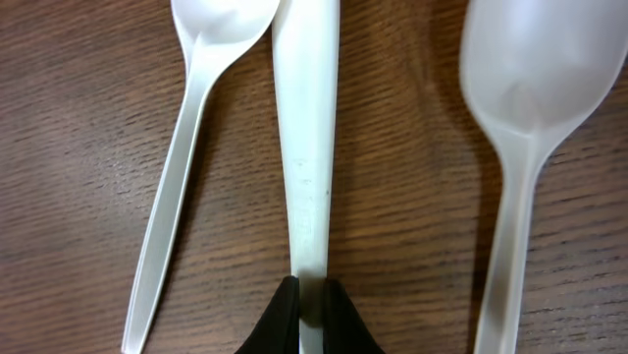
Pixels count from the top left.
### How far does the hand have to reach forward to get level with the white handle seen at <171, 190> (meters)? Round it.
0.02 meters

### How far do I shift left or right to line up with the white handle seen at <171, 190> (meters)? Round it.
Left 0.05 meters

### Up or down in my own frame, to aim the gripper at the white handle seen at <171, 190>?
Up

